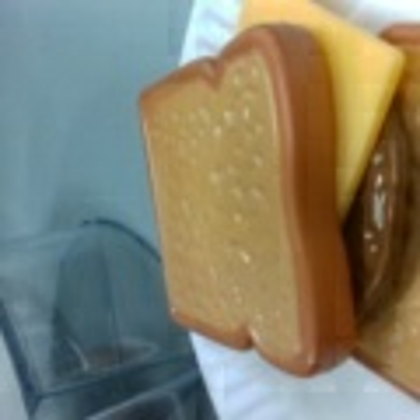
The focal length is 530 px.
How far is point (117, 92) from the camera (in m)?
0.269
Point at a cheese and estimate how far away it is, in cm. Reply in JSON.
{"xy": [365, 71], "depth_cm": 11.4}
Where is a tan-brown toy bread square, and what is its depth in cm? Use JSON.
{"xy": [239, 141], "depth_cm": 13.1}
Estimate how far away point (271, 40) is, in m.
0.117
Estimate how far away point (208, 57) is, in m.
0.139
